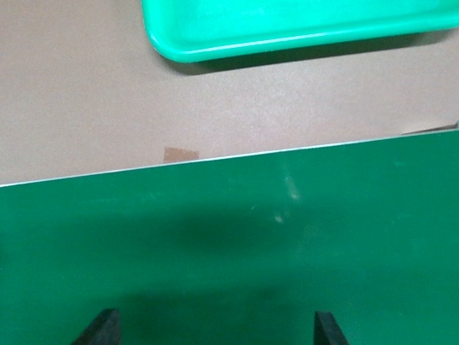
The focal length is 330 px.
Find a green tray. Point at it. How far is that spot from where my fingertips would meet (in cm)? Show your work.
Where the fingertips would meet: at (220, 320), depth ≈ 16.4 cm
Green tray: at (191, 26), depth ≈ 26.3 cm
Forward = object depth − fingertip depth = 26.3 − 16.4 = 9.9 cm
Right of the fingertips ≈ -3.0 cm
Down from the fingertips ≈ -19.8 cm
Distance = √(forward² + right² + down²) = √(9.9² + (-3.0)² + (-19.8)²) = 22.3 cm
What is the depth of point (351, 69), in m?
0.27
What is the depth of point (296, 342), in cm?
22.1
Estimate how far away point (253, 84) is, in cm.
27.0
